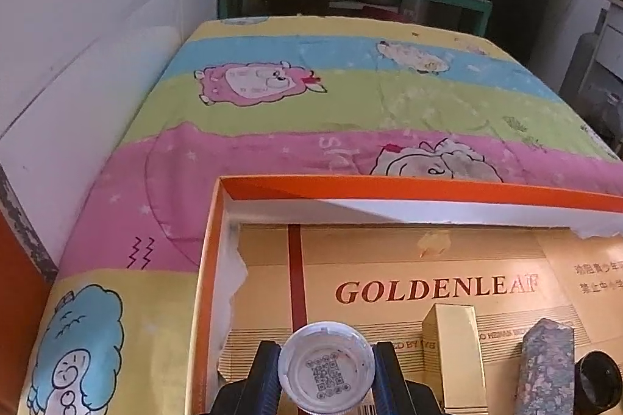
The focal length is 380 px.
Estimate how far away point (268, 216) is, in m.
0.189
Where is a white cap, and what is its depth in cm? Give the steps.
Position in the image: (327, 366)
Edges: (293, 401), (360, 334)
Apparent size = sqrt((360 - 293)**2 + (401 - 334)**2) = 95 px
True size ~ 3.2 cm
Distance from the camera = focal length * true size / apparent size = 380 * 3.2 / 95 = 12.8 cm
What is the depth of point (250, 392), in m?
0.094
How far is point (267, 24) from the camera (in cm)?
46.9
